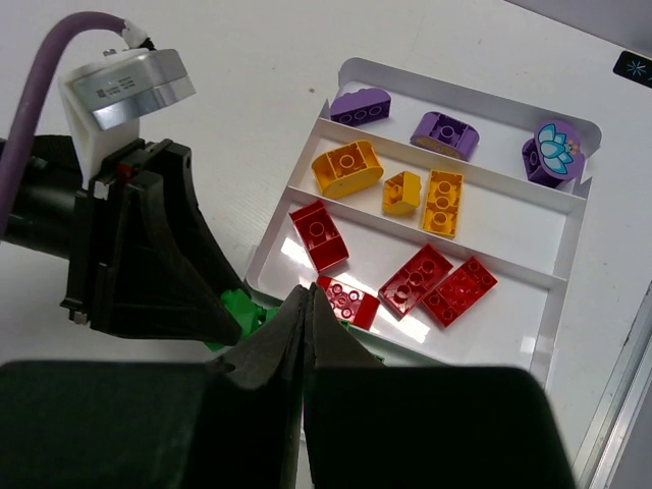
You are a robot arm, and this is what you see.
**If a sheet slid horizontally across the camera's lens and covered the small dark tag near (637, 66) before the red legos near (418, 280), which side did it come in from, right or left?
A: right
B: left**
A

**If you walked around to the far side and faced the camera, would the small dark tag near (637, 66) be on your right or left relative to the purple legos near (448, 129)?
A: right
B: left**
B

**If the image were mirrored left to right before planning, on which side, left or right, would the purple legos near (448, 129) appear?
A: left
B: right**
A

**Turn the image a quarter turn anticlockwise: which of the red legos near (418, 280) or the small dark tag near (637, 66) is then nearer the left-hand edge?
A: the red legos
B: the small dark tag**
B

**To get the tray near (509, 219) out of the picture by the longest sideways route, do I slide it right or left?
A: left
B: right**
A

